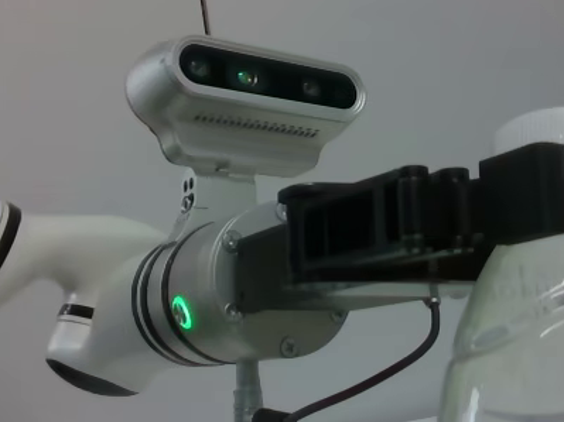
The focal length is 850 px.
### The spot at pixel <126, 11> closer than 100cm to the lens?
Yes

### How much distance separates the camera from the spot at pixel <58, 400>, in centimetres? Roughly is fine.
72cm

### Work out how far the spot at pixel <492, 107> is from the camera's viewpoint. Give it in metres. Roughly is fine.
0.74m

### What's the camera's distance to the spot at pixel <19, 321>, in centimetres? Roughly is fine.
71cm

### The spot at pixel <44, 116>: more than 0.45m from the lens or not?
Yes

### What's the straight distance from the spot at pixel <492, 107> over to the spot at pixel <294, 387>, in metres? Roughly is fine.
0.30m

